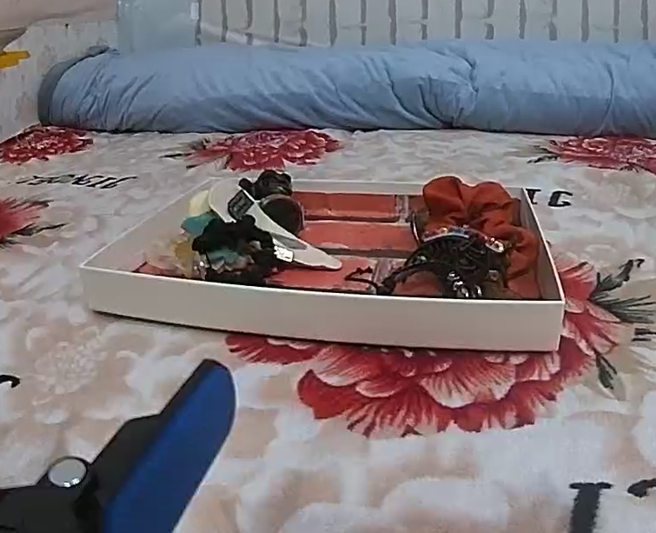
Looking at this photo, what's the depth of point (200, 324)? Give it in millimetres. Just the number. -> 351
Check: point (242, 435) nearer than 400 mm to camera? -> Yep
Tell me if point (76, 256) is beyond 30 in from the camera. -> Nope
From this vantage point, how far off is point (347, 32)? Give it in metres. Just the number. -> 1.290
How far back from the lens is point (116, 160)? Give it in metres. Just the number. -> 0.861
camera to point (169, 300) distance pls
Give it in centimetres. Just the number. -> 34.8
